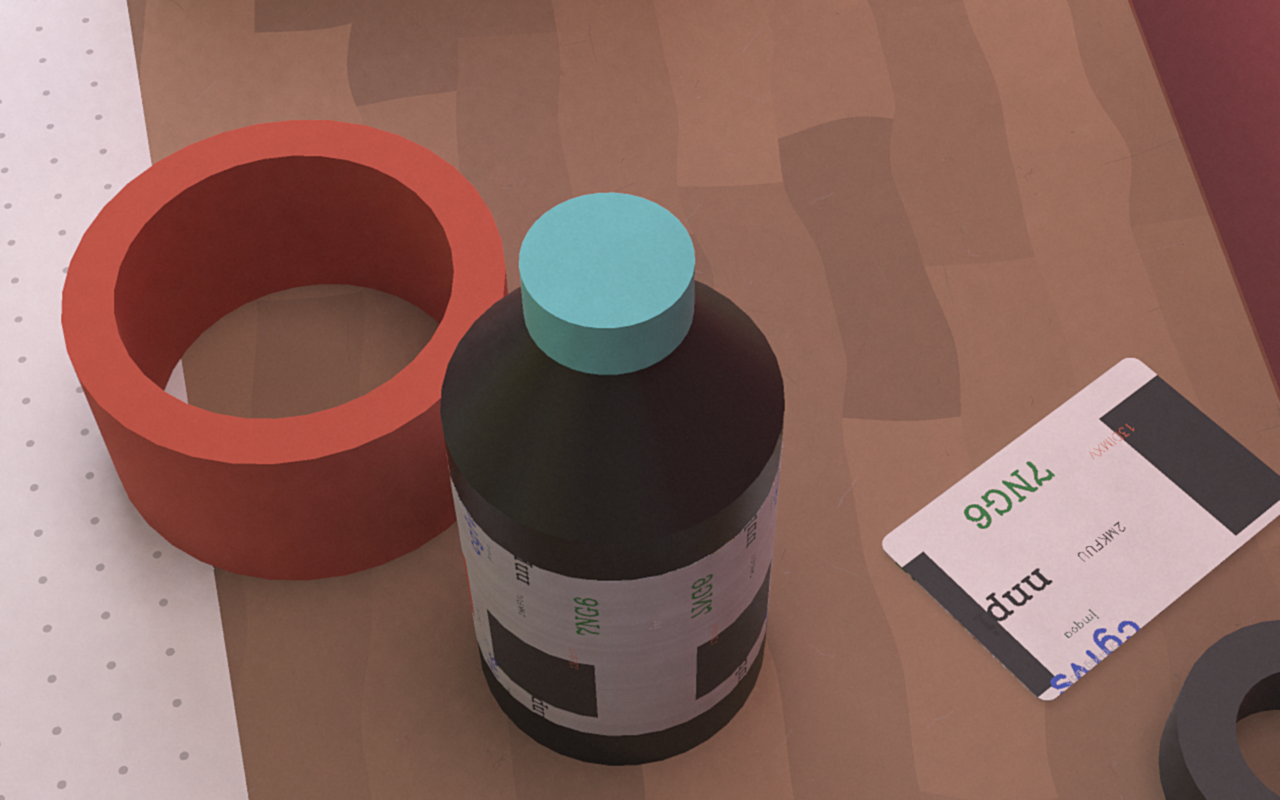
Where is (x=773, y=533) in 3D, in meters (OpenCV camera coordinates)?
(0.027, 0.027, 0.390)

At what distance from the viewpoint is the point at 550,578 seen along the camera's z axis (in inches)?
14.19

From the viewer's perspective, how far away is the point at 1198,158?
2.591 ft

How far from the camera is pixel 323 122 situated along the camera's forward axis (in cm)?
46.7

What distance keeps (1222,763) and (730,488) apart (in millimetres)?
128

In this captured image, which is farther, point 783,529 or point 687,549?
point 783,529

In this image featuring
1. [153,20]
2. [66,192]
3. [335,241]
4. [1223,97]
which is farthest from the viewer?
[1223,97]

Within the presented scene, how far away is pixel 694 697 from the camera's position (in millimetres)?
403

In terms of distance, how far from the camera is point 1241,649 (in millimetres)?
414

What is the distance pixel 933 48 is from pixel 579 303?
0.827 ft

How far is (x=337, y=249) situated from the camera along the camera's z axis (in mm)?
488

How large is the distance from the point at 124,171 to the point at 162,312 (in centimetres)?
7.1

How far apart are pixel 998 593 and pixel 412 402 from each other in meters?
0.139

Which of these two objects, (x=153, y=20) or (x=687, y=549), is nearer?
(x=687, y=549)

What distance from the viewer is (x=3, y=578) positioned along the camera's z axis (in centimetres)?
45.0

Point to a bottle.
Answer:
[616, 487]

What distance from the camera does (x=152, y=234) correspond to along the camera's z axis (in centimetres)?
45.3

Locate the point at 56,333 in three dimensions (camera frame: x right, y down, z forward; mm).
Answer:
(-147, -17, 491)
